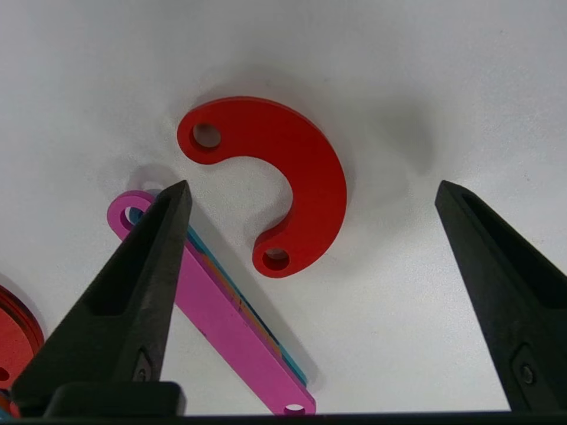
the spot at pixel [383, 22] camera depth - 0.11 m
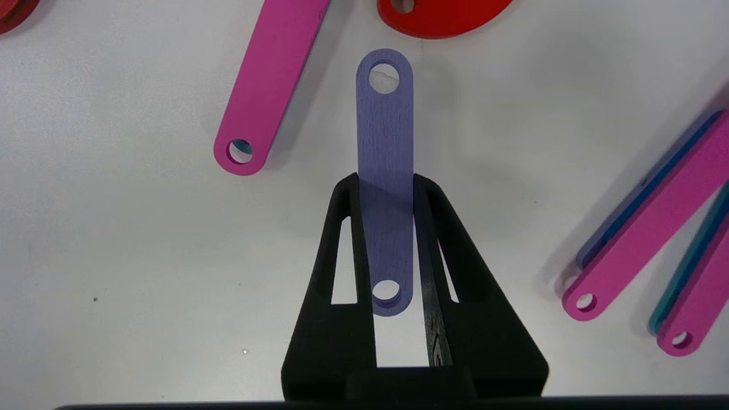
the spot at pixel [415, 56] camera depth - 0.14 m
